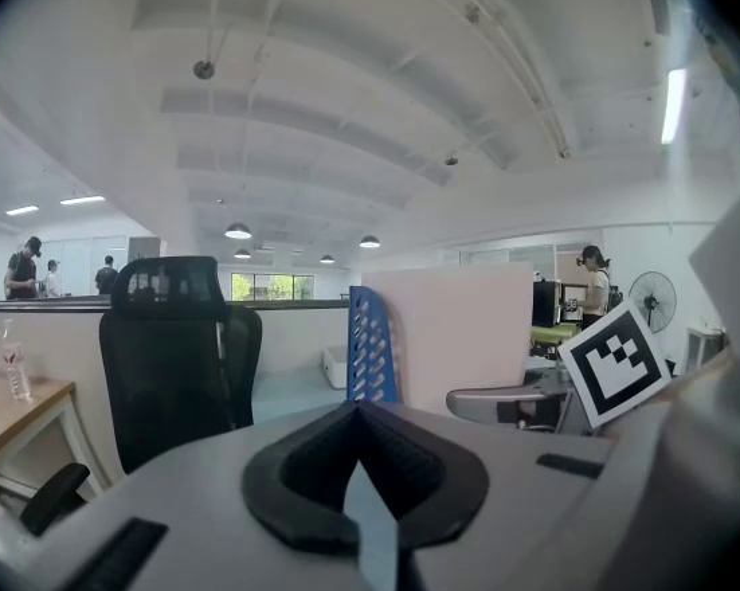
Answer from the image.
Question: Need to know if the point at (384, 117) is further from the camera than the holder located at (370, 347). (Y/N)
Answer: Y

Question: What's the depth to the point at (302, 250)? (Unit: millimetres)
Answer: 5682 mm

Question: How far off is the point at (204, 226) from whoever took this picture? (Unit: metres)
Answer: 4.144 m

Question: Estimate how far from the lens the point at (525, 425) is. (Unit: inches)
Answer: 5.2 in

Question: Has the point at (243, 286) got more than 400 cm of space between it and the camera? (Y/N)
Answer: Y

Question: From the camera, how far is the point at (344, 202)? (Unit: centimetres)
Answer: 438.7 cm

